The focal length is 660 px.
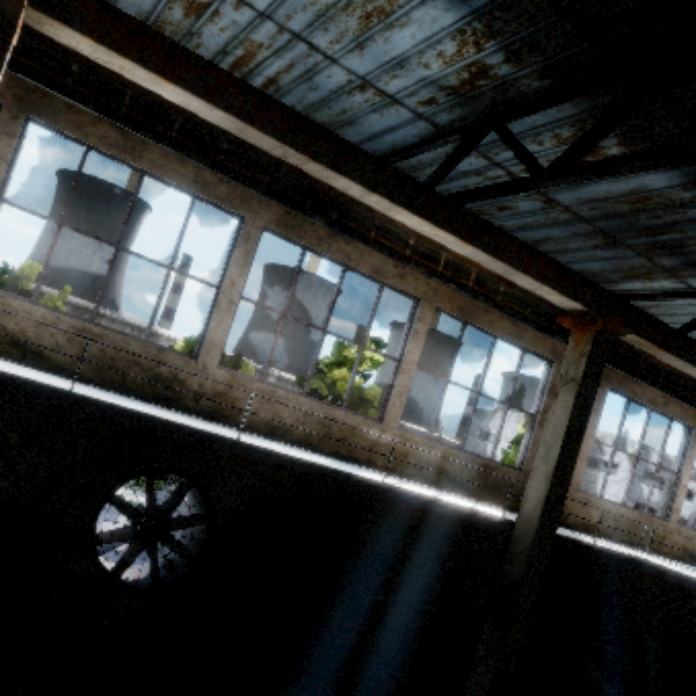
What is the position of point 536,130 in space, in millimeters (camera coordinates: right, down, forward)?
(2656, -3132, 9881)

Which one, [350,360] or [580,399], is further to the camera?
[350,360]

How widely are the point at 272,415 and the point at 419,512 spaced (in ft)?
13.4

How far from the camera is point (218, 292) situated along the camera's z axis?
36.8ft

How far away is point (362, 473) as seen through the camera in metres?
10.7

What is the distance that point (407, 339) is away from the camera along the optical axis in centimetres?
1343

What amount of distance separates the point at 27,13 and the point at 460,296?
955 cm

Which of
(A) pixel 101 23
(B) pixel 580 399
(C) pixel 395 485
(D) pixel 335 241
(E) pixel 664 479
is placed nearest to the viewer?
(A) pixel 101 23

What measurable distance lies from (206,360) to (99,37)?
214 inches

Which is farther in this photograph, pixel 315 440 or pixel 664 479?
pixel 664 479

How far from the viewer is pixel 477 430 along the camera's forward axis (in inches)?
2722

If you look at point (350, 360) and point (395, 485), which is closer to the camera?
point (395, 485)

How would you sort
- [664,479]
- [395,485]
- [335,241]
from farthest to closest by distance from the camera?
[664,479]
[335,241]
[395,485]

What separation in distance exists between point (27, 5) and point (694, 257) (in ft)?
37.8

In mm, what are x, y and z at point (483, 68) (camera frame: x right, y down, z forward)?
(1687, -3589, 8767)

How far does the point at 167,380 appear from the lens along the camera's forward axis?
1073 cm

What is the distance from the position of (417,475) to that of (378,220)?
521 centimetres

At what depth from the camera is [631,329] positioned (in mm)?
11446

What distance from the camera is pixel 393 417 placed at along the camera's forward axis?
13.3m

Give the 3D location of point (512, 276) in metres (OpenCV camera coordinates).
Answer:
(2.56, -1.15, 10.88)

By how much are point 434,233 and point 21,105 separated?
637 centimetres

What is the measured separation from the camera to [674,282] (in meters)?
14.1

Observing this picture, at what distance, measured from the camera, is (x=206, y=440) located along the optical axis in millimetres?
8661
